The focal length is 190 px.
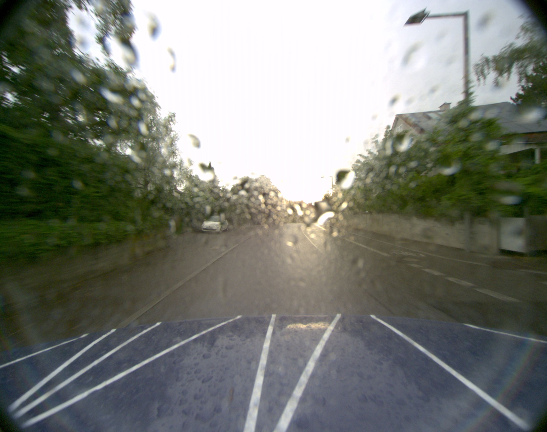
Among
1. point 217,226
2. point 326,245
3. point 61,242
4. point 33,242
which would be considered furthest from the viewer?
point 217,226

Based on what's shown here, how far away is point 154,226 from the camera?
318 inches

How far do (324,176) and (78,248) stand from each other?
33.1m

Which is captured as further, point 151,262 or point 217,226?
point 217,226

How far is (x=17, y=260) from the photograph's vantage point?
3.38m

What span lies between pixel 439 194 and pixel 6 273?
14.3 meters

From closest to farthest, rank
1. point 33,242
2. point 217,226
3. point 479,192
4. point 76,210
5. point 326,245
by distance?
point 33,242
point 76,210
point 479,192
point 326,245
point 217,226

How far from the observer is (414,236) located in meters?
9.73

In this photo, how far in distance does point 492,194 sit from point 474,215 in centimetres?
116

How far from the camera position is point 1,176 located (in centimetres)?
378

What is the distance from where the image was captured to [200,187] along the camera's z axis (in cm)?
1926

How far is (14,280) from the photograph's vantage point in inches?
136

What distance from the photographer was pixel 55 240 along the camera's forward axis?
13.2ft

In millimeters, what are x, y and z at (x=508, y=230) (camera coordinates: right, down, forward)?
(7109, 374, 5827)

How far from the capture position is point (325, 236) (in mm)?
13871

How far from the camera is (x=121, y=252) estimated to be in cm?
588

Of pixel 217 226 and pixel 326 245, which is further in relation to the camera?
pixel 217 226

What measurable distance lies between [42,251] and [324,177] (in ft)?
112

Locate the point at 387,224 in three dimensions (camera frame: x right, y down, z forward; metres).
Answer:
(7.18, 0.41, 12.24)

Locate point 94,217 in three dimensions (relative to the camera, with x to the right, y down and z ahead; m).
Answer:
(-5.11, -0.03, 5.46)

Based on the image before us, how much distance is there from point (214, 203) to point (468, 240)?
18492 mm

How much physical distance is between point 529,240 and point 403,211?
199 inches

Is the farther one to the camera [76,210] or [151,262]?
[151,262]
